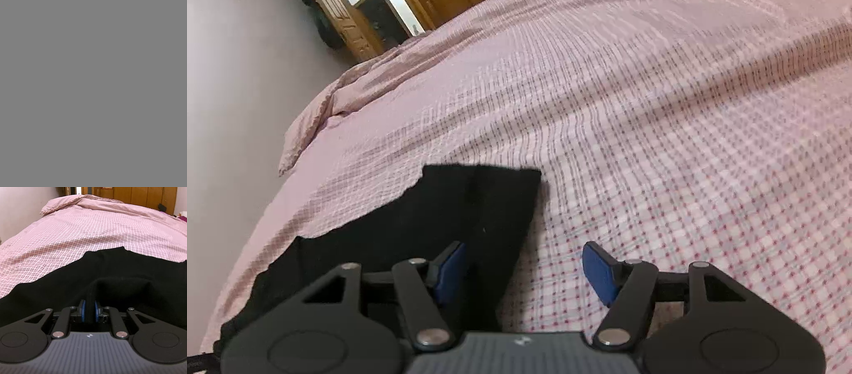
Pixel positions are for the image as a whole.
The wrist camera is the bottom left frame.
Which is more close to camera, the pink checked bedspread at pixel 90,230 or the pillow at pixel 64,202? the pink checked bedspread
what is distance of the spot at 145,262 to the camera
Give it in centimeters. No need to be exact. 27 centimeters
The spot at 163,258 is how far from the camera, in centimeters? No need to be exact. 30 centimeters
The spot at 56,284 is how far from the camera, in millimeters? 203 millimeters
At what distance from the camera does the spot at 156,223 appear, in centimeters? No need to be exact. 56 centimeters
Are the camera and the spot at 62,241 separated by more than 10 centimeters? yes
